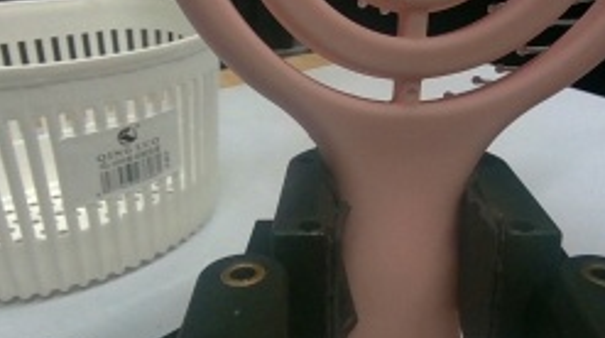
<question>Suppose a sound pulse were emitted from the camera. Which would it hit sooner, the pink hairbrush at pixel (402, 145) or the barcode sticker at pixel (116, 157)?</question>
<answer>The pink hairbrush</answer>
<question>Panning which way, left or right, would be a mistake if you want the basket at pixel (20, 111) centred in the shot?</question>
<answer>Right</answer>
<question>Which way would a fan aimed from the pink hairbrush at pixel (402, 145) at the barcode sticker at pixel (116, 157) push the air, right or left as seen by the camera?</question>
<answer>Left</answer>
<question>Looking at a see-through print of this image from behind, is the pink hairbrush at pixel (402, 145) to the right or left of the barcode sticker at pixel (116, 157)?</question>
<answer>Left</answer>
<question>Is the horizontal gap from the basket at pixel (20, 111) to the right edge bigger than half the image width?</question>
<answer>Yes</answer>
